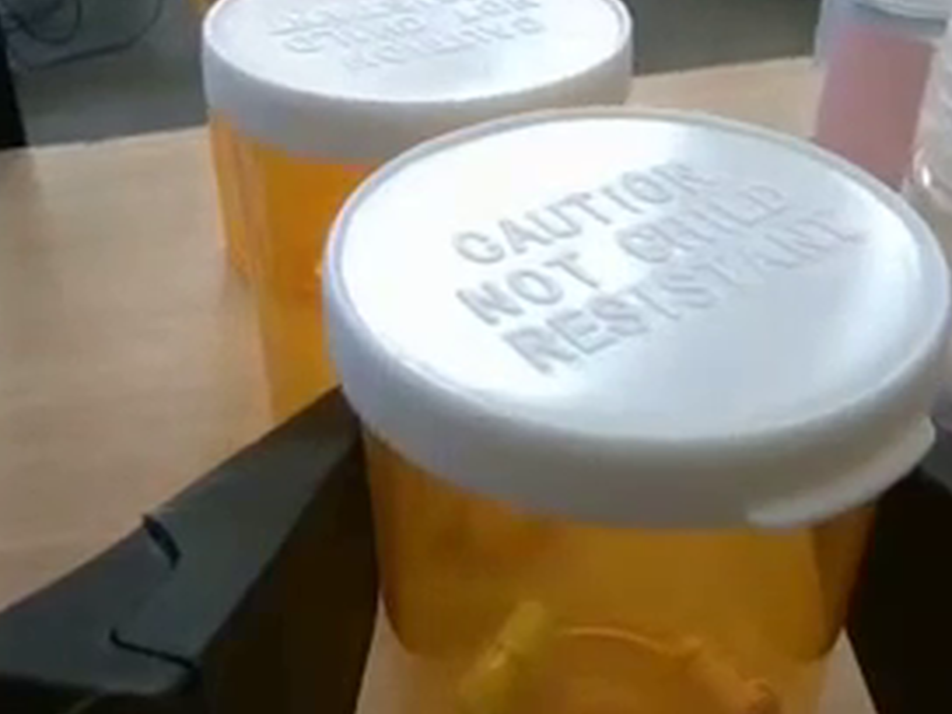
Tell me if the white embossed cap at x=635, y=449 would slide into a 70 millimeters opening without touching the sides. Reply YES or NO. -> YES.
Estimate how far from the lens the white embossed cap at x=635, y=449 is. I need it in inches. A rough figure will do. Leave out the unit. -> 3
